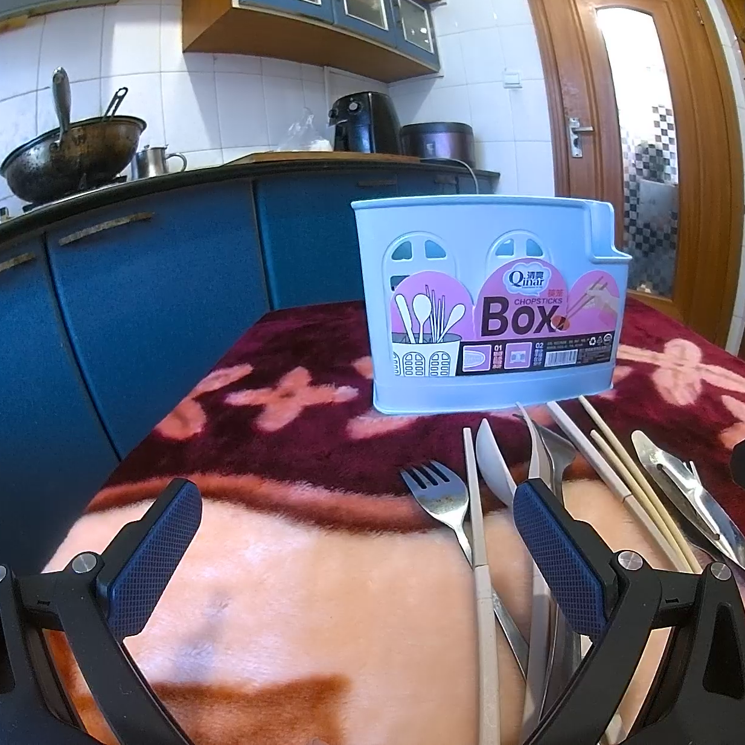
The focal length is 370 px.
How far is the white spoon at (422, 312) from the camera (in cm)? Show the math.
True size ≈ 3.1 cm
Edge pixels: (422, 293), (422, 342)
Size in pixels = 342 - 293 = 49 px
Distance = focal length × true size / size in pixels = 370 × 3.1 / 49 = 23.4 cm
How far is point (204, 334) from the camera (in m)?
0.606
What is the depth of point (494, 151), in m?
1.363
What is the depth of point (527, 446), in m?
0.193
